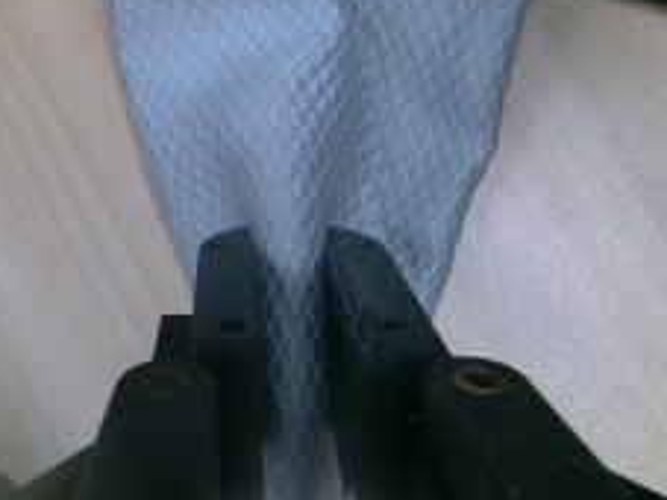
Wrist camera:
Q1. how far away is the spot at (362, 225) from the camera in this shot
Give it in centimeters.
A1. about 10.0 cm

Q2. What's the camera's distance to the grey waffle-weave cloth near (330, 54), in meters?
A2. about 0.091 m

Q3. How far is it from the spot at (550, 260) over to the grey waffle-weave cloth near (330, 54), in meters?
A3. about 0.061 m

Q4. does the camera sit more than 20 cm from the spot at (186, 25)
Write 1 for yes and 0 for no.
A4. 0

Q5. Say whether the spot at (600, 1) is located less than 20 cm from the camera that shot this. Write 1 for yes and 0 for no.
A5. 1

